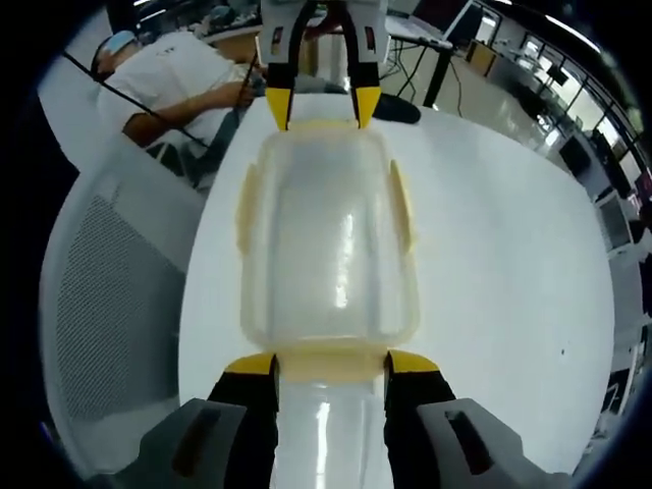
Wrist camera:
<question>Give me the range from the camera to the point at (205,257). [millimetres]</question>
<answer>226</answer>
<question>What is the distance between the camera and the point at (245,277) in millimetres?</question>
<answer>219</answer>
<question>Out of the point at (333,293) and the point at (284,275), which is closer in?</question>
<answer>point at (333,293)</answer>
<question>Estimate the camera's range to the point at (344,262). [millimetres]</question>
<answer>195</answer>
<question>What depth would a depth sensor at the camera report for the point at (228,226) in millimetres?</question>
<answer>240</answer>
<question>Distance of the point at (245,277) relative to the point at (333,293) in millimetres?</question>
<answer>101</answer>
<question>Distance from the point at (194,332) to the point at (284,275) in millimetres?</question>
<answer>128</answer>
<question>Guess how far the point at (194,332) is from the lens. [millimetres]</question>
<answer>196</answer>
